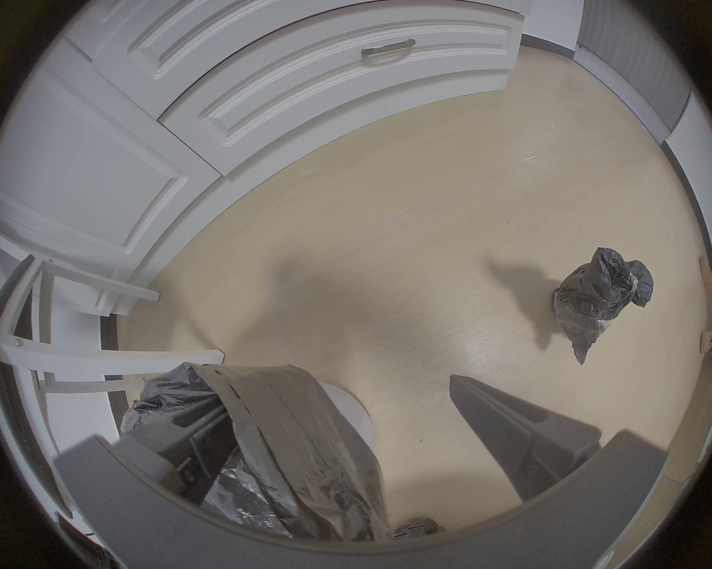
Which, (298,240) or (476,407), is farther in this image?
(298,240)

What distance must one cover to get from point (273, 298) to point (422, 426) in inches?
12.68

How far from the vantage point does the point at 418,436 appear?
23.3 centimetres

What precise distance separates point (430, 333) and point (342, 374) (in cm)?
14.5

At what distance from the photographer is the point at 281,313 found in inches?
12.57

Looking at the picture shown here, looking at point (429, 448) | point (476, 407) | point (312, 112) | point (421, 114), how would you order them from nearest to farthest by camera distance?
point (476, 407), point (429, 448), point (312, 112), point (421, 114)

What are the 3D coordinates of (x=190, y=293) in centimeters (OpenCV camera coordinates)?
(-41.7, 2.2, 38.8)

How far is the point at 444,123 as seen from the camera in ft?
1.08

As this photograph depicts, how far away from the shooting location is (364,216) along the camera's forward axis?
1.052 ft

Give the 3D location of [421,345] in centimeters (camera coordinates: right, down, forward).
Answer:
(9.4, 8.6, 26.1)

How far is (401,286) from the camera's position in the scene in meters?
0.28

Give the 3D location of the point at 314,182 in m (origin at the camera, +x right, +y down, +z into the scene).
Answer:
(-0.086, -0.210, 0.362)

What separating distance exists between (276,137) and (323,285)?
1.013 ft

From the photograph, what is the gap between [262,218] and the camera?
0.38 metres

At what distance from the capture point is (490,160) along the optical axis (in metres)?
0.29

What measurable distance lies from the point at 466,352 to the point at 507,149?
41.6cm

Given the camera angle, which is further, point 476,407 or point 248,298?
point 248,298

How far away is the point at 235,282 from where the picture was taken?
35.7 cm

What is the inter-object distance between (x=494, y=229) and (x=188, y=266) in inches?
27.22

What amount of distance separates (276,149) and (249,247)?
217 mm

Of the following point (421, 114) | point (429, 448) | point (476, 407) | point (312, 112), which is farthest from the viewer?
point (421, 114)

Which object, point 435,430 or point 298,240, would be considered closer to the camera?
point 435,430

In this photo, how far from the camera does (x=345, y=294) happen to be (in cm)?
30.1
